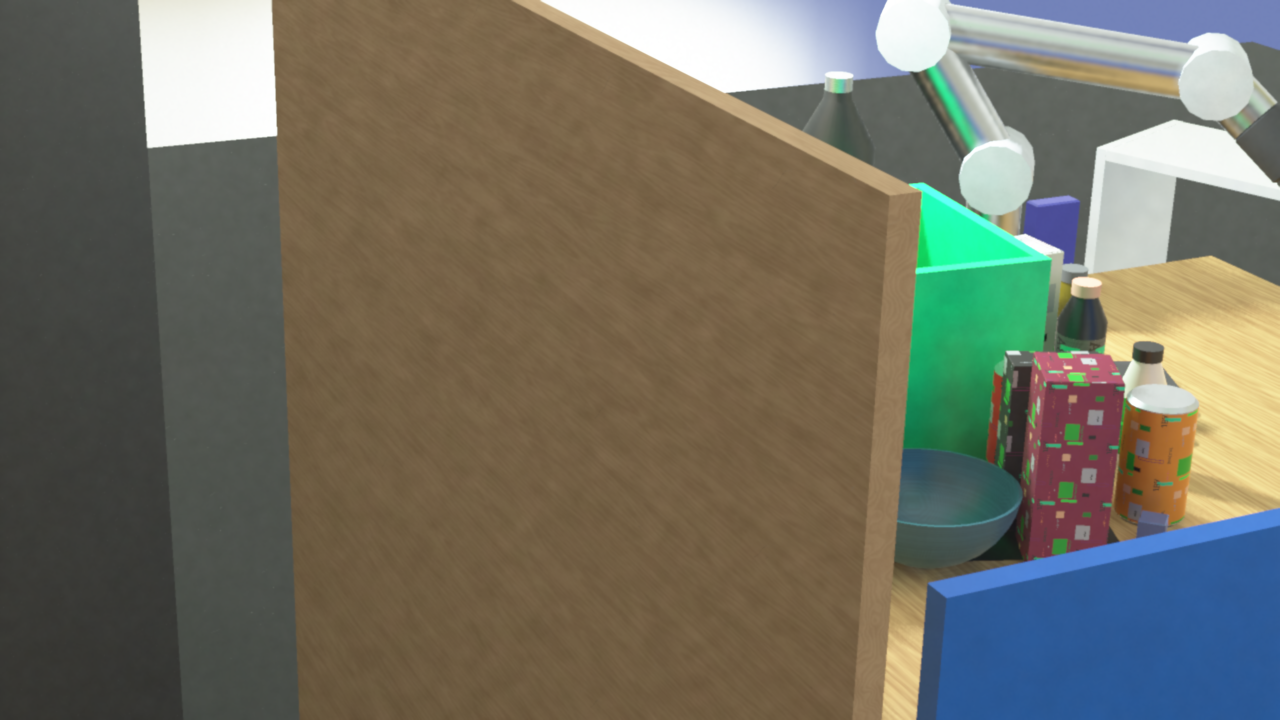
What's the distance to the block located at (1151, 524) from the camera position?
~6.3 feet
How far is the box located at (1069, 453) from me, looking through this camera?
~6.0 feet
Please verify whether the lens is less than 9 feet from the bowl located at (951, 501). (yes/no)
yes
